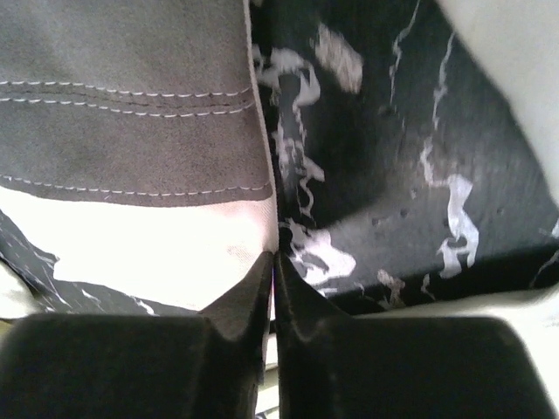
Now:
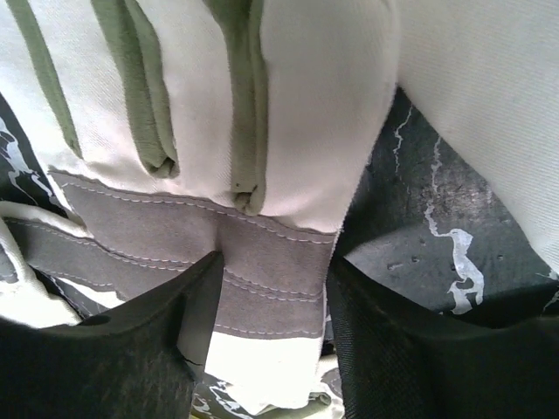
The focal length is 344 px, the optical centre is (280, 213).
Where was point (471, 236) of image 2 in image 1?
[471, 185]
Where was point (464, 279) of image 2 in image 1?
[457, 237]
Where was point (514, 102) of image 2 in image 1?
out of view
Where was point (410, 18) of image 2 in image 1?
out of view
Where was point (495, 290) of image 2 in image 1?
[490, 249]
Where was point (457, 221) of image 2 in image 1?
[457, 165]
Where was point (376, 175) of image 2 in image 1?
[365, 105]
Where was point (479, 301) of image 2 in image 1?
[470, 263]
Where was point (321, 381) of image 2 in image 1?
hidden
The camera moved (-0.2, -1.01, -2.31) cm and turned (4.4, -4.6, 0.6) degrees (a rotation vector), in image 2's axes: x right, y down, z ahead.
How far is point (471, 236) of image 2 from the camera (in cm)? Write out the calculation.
In image 1: (471, 185)
Lens distortion: small
With the camera's turn undone = (471, 185) rotated by (-4.4, 4.6, -0.6) degrees = (508, 209)
Parallax in x = 508 - 471 = 37 px
Pixels from centre = 508 - 280 = 228 px
Depth = (focal length * move right - pixels from centre * move ahead) / parallax = (344 * (-0.2) - 228 * (-2.31)) / 37 = (-68.8 - (-526.68)) / 37 = 457.88 / 37 = 12.4 cm
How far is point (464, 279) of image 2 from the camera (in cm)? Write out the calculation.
In image 1: (457, 237)
Lens distortion: small
With the camera's turn undone = (457, 237) rotated by (-4.4, 4.6, -0.6) degrees = (496, 263)
Parallax in x = 496 - 464 = 32 px
Pixels from centre = 496 - 280 = 216 px
Depth = (focal length * move right - pixels from centre * move ahead) / parallax = (344 * (-0.2) - 216 * (-2.31)) / 32 = (-68.8 - (-498.96)) / 32 = 430.16 / 32 = 13.4 cm
